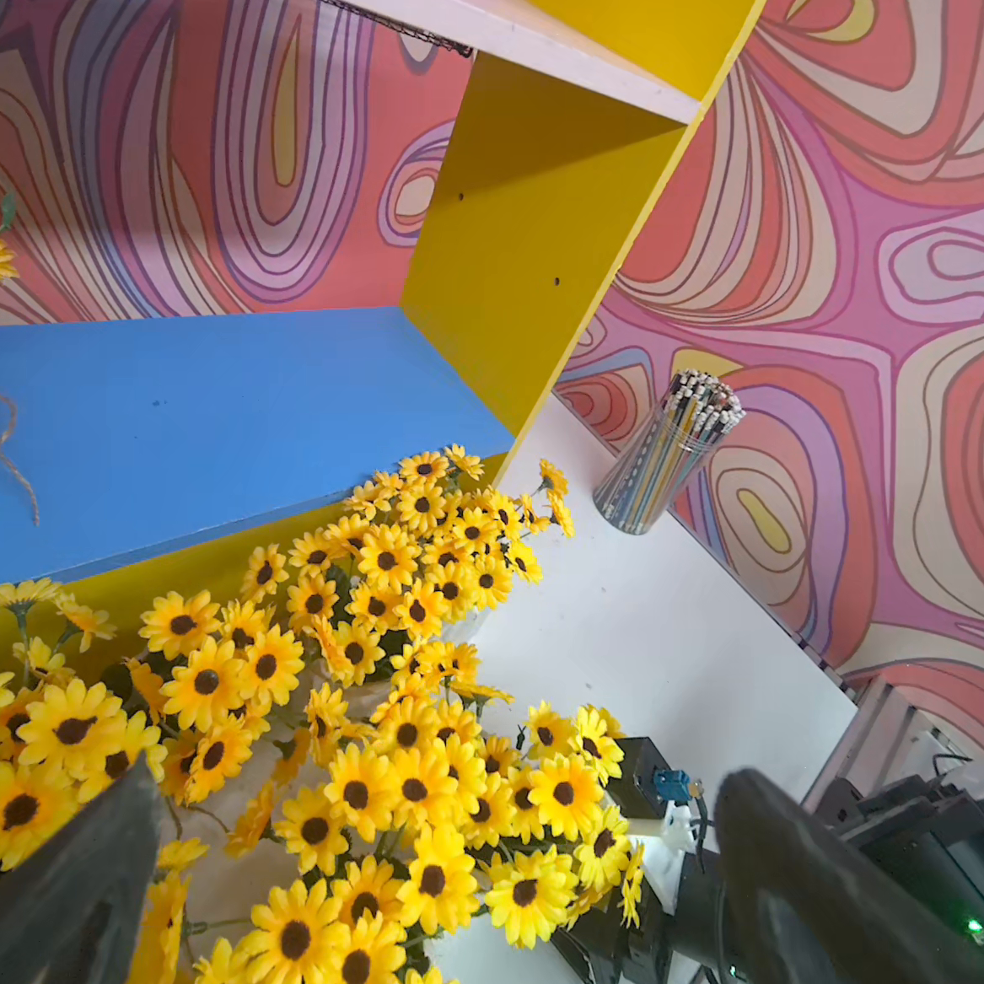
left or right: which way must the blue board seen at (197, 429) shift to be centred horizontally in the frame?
right
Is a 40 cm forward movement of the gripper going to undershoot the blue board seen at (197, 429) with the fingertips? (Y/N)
N
